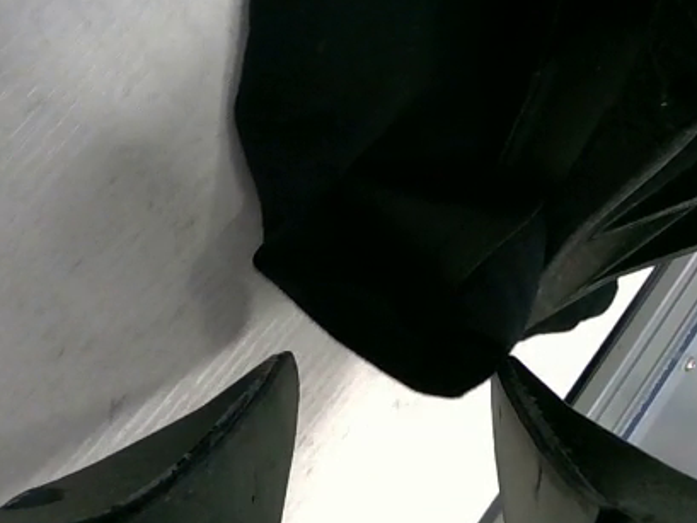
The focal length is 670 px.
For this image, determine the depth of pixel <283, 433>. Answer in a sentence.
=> The distance from the camera to pixel <283, 433> comes out to 5.3 inches.
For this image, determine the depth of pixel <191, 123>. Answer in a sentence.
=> The distance from the camera to pixel <191, 123> comes out to 5.4 inches.
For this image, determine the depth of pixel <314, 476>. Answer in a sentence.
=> The distance from the camera to pixel <314, 476> comes out to 7.9 inches.
